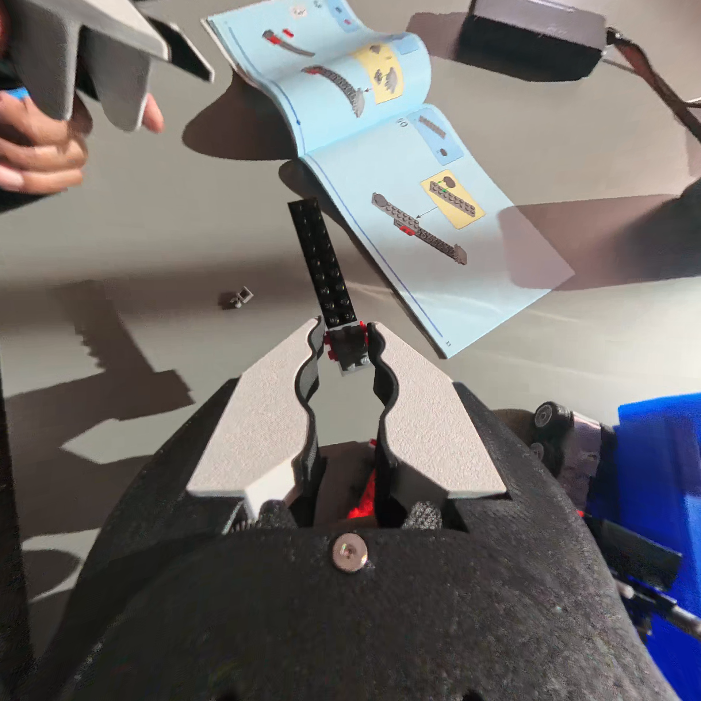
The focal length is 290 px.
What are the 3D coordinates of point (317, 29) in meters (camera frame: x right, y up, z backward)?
(-0.031, 0.303, -0.278)

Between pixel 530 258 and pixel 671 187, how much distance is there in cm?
16.0

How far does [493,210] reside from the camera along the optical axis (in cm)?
23.4

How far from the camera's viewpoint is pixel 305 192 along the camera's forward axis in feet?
0.748

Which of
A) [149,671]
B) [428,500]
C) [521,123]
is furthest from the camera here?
[521,123]

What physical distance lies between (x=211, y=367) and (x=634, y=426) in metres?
0.243

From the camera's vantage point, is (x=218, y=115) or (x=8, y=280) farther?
(x=218, y=115)

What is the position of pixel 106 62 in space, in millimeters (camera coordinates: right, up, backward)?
(-139, 164, -167)

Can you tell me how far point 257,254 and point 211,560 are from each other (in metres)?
0.197

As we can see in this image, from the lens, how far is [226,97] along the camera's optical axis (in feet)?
0.817

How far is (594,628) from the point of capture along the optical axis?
0.151 ft

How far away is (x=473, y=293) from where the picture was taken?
212 mm

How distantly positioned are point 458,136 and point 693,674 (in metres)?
0.347

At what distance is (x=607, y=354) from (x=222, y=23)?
0.431 m

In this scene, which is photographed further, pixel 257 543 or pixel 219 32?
pixel 219 32

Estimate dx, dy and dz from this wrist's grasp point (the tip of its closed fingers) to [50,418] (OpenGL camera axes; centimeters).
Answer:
(-17.3, -5.4, -1.8)

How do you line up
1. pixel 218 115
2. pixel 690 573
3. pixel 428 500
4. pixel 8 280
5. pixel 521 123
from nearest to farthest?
pixel 428 500 < pixel 690 573 < pixel 8 280 < pixel 218 115 < pixel 521 123

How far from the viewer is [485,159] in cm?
25.0

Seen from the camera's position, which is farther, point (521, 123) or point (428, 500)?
point (521, 123)

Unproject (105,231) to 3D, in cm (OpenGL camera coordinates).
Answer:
(-17.2, 8.4, -20.7)

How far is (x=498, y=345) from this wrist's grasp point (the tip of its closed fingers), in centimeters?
11.5

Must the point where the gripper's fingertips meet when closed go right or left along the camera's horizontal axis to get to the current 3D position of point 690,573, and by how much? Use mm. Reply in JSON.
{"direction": "right", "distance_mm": 146}

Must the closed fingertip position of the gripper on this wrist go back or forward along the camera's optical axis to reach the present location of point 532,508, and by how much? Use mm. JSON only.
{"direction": "back", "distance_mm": 91}

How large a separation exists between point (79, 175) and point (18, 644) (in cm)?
27.4

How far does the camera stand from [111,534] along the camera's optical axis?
55mm

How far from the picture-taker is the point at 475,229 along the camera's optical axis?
8.98 inches

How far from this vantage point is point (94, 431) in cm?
17.0
